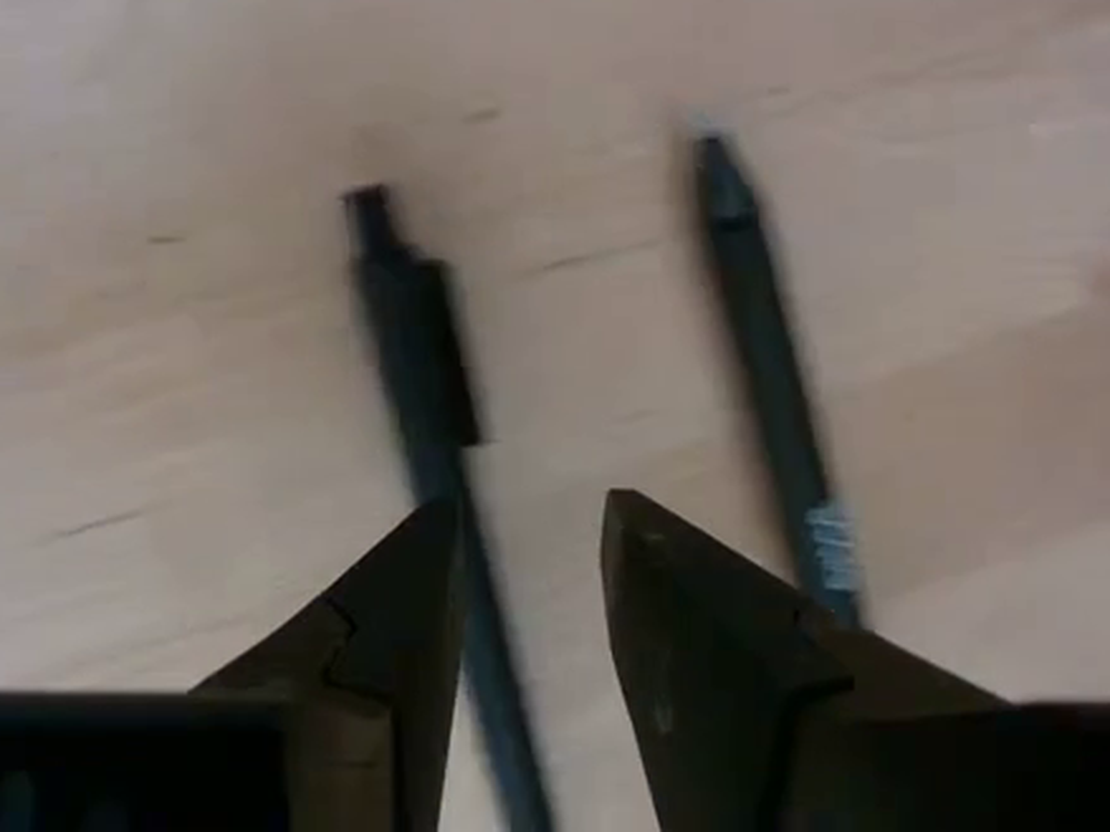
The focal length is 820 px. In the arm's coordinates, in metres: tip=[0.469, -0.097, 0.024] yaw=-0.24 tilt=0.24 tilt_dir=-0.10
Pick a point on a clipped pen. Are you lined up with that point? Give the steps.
Clipped pen: pixel (428, 390)
Spot straight below the gripper: (469, 465)
Gap right in the image: about -0.007 m
Gap up in the image: about 0.014 m
Image right, in the arm's axes = (cos(yaw), sin(yaw)) = (cos(-0.24), sin(-0.24)) = (0.971, -0.238)
Image up, in the arm's axes = (-sin(yaw), cos(yaw)) = (0.238, 0.971)
Move = gap right * image right + gap up * image up = -0.007 * (0.971, -0.238) + 0.014 * (0.238, 0.971) = (-0.003, 0.015) m
New position = tip + move = (0.469, -0.097) + (-0.003, 0.015) = (0.466, -0.082) m
Length of the move = sqrt((-0.003)^2 + 0.015^2) = 0.015 m
Lined up (within 0.02 m)? 0.015 < 0.02, so yes
